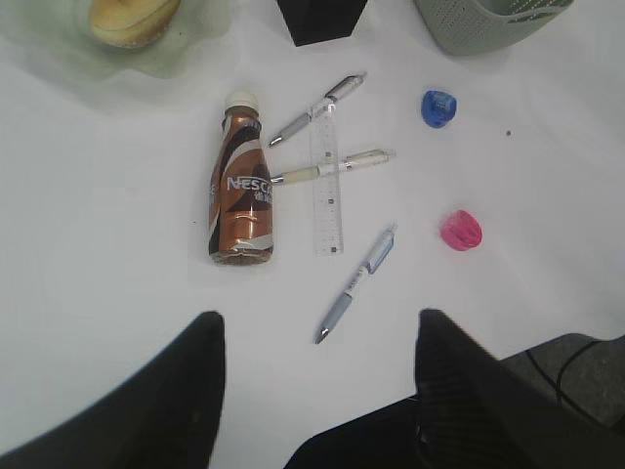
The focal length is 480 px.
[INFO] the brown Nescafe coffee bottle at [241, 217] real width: 51 millimeters.
